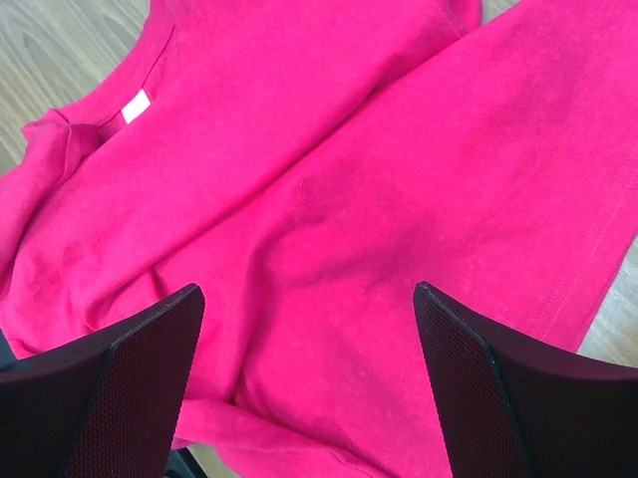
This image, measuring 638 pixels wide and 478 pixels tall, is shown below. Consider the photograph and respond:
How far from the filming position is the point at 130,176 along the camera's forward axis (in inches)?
12.11

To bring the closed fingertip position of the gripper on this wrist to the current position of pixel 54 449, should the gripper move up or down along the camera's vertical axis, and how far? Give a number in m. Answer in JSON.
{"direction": "down", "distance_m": 0.018}

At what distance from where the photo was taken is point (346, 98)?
0.26 meters

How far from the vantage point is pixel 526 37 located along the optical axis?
0.23m

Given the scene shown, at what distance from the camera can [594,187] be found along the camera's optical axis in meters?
0.22

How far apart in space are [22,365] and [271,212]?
205mm

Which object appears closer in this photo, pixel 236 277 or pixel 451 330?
pixel 451 330

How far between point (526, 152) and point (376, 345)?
150mm

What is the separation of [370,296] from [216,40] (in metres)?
0.22

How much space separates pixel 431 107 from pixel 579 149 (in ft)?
0.29

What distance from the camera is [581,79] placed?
0.22 metres

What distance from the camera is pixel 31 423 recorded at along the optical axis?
0.208 feet

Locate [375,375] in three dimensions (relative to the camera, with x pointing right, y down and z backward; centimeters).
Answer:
(3.5, 8.9, -25.7)

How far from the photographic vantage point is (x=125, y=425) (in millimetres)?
92

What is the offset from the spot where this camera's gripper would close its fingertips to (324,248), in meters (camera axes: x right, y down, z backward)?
(0.008, -0.015, -0.117)

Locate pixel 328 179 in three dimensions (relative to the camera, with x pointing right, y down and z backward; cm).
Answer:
(0.4, -4.1, -26.1)

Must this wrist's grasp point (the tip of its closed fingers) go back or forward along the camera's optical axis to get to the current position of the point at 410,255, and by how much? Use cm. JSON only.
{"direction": "forward", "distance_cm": 10.0}

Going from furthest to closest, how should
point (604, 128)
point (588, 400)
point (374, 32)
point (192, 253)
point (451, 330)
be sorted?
point (192, 253) → point (374, 32) → point (604, 128) → point (451, 330) → point (588, 400)

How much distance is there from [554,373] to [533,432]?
11 millimetres

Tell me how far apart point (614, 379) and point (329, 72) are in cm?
25.2

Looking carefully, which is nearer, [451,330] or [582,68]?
[451,330]

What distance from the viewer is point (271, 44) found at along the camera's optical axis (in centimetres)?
27.2

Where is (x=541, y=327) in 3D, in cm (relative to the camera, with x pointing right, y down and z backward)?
(13.0, 5.1, -23.0)

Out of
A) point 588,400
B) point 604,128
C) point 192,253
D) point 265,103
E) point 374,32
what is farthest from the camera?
point 192,253

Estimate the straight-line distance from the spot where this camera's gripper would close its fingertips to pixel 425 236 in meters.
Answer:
0.12

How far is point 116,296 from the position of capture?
318 mm

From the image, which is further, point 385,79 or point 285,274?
point 285,274
